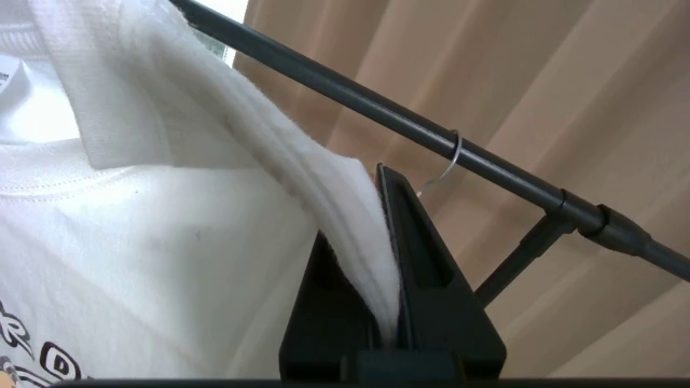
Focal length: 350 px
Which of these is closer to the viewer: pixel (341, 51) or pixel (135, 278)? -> Pixel (135, 278) is nearer the lens.
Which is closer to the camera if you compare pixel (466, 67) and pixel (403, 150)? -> It's pixel (466, 67).
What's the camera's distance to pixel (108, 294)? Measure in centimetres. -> Depth: 18.7 cm.
